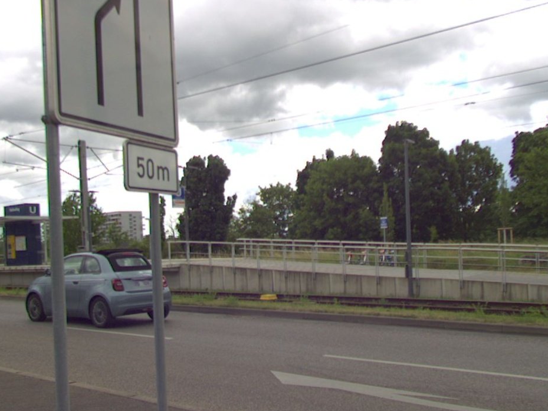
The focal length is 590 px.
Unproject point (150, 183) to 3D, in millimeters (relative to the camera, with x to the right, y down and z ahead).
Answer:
(-877, -150, 4176)

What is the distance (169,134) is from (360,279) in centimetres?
1540

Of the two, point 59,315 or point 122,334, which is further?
point 59,315

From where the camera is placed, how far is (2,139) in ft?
91.3

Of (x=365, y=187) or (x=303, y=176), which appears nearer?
(x=365, y=187)

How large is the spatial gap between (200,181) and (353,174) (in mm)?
18914

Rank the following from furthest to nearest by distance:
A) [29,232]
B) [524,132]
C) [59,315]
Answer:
1. [524,132]
2. [29,232]
3. [59,315]

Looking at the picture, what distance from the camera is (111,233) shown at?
50436 mm

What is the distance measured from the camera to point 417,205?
42857 mm

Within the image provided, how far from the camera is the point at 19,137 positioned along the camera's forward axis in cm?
2701

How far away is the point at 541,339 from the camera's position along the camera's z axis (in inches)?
363

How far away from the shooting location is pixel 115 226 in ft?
166

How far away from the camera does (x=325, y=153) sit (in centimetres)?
5153

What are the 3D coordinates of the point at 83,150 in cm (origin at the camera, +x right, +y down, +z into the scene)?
(-1010, -284, 3116)

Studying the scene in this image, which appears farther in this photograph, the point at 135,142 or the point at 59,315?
the point at 59,315

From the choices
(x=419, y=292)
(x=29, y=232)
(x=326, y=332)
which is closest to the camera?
(x=326, y=332)

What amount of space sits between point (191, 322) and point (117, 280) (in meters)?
1.90

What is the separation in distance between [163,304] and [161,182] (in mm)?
7137

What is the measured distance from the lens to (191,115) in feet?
14.5

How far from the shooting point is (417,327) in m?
10.6

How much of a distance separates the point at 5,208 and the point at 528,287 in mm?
30288

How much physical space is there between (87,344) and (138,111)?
21.8ft

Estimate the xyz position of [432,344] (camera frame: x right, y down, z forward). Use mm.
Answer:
(2395, 2033, 8829)
